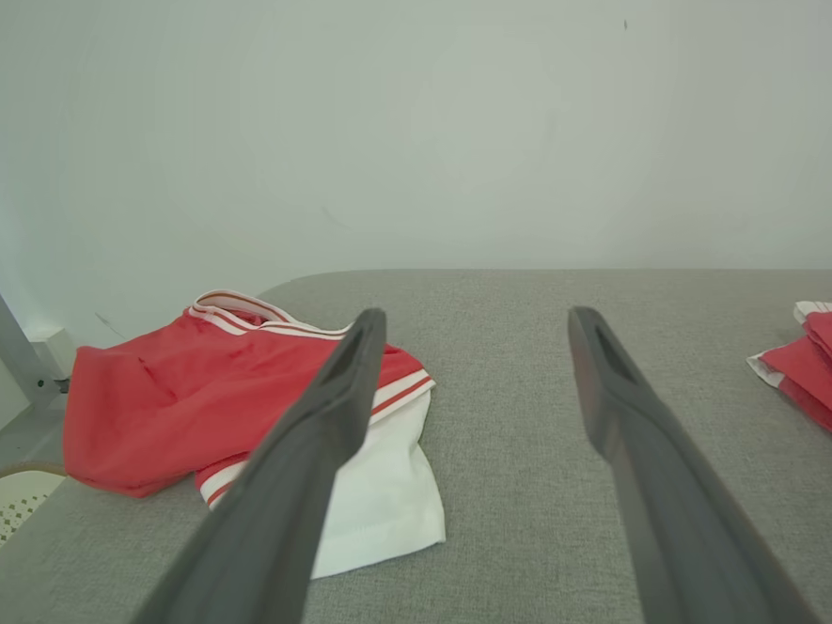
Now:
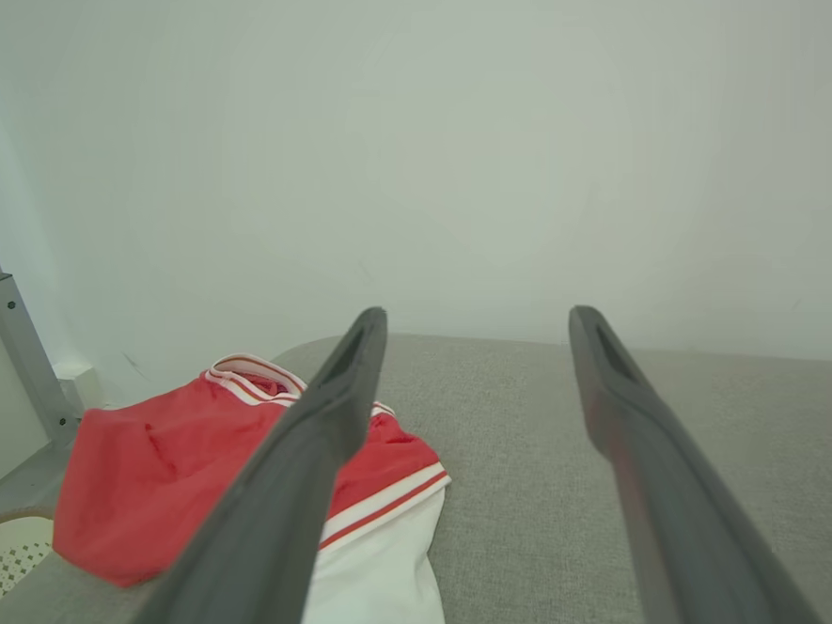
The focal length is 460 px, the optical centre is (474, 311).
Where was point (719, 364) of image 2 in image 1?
[676, 274]
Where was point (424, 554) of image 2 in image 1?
[416, 442]
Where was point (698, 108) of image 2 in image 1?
[655, 27]
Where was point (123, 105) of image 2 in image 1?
[61, 48]
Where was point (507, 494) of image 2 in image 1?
[486, 392]
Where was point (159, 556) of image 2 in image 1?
[172, 465]
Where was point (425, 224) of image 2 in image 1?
[391, 158]
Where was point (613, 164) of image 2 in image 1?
[574, 88]
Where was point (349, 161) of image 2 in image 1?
[308, 96]
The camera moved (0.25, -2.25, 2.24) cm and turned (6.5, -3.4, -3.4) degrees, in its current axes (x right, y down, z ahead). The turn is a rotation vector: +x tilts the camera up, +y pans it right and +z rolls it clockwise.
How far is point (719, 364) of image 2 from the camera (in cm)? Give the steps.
Same point in image 1: (676, 274)
Lens distortion: small
Corrected for the turn = (676, 274) rotated by (-6.5, 3.4, 3.4) degrees = (710, 339)
Shift in y = 339 - 364 = -25 px
Pixels from centre = 339 - 311 = 28 px
Depth = (focal length * move down - pixels from centre * move ahead) / shift = (460 * (-2.25) - 28 * 2.24) / (-25) = (-1035 - 62.72) / (-25) = -1097.72 / (-25) = 43.9 cm
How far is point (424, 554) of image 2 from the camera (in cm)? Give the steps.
Same point in image 1: (416, 442)
Lens distortion: small
Corrected for the turn = (416, 442) rotated by (-6.5, 3.4, 3.4) degrees = (432, 496)
Shift in y = 496 - 554 = -58 px
Pixels from centre = 496 - 311 = 185 px
Depth = (focal length * move down - pixels from centre * move ahead) / shift = (460 * (-2.25) - 185 * 2.24) / (-58) = (-1035 - 414.4) / (-58) = -1449.4 / (-58) = 25.0 cm
